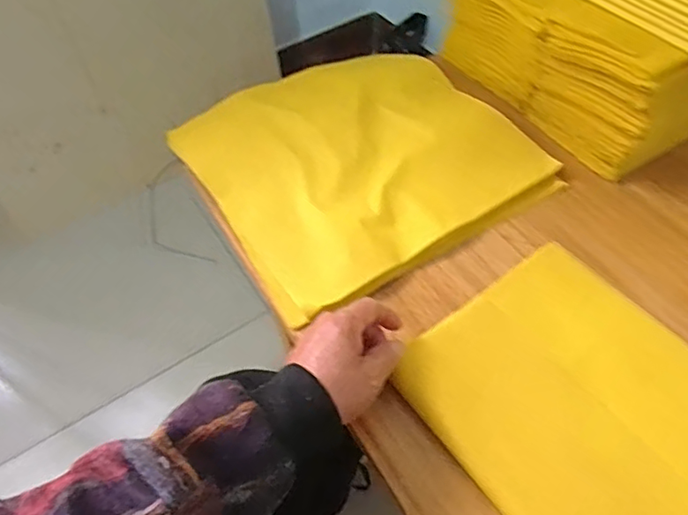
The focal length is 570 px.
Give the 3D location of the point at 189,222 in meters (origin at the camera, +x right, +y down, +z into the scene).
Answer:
(-0.308, -0.069, 1.132)

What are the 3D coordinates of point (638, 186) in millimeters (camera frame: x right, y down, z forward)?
(286, -69, 554)

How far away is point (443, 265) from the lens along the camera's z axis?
0.516 m

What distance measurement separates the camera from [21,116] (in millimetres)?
984

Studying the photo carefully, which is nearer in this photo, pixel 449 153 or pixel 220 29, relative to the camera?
pixel 449 153

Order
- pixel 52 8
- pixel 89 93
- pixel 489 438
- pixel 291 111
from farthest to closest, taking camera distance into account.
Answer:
1. pixel 89 93
2. pixel 52 8
3. pixel 291 111
4. pixel 489 438

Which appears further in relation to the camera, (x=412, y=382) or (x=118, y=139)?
(x=118, y=139)

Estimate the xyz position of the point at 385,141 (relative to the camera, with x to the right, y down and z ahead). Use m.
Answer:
(0.042, -0.119, 0.586)

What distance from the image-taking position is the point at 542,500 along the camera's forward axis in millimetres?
397

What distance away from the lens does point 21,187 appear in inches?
42.13

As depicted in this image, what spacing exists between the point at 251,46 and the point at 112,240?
0.495 metres

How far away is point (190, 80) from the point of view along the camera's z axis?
1183mm

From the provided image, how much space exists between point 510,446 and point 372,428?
0.101 m

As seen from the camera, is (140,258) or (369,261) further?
(140,258)

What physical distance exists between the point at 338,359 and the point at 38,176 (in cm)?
92.9

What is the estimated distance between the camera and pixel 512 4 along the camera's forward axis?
0.554 m

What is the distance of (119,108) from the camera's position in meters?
1.121

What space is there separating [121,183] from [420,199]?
86.3 cm

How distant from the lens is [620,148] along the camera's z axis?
1.734ft

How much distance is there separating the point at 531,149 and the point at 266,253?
29.0cm

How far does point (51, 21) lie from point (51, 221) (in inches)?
15.51

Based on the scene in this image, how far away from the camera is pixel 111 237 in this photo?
115.3 centimetres

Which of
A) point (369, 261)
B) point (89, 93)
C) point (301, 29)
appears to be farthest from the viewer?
point (301, 29)
